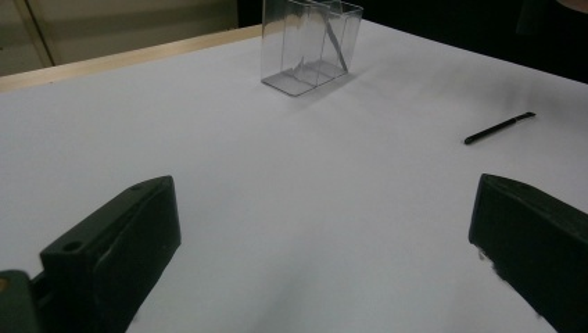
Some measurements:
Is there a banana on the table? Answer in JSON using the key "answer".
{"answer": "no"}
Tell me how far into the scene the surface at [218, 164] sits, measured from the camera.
25.1 centimetres
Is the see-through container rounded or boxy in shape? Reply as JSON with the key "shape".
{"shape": "boxy"}
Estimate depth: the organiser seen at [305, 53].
32.6 centimetres
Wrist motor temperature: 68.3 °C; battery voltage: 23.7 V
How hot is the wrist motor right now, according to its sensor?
The wrist motor is at 68.3 °C.
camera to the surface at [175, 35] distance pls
158.5 centimetres
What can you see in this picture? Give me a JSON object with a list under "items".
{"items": ["clear plastic container", "thin dark stick-like object", "white tabletop", "two dark gripper fingers"]}
